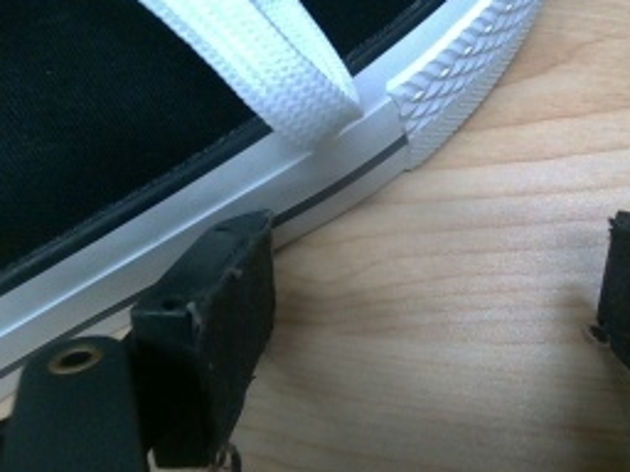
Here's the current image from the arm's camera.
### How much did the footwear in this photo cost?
I can't tell its price from the photo.

### From the camera, how far is the spot at pixel (414, 47)?
About 0.097 metres.

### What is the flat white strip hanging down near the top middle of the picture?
A shoelace

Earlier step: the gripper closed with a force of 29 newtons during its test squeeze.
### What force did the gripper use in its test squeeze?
It used a force of 29 newtons.

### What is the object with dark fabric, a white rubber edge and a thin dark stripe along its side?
It is a canvas sneaker.

### How far does the black-and-white sneaker @ (50, 89) lie from the point of view of this shot?
About 0.082 metres.

### which of the spot at pixel (589, 15) and the spot at pixel (116, 153) does the camera see from farther away
The spot at pixel (589, 15).

